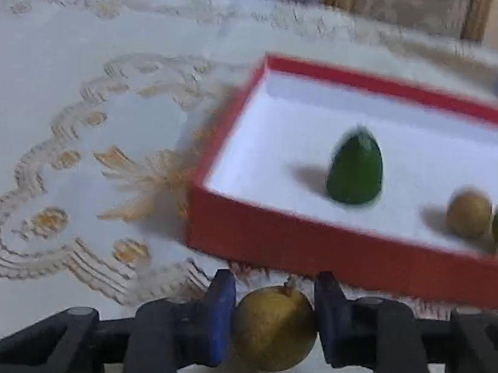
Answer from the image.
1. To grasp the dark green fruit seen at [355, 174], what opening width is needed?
2.8 cm or so.
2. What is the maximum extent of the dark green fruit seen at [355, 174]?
Approximately 3.9 cm.
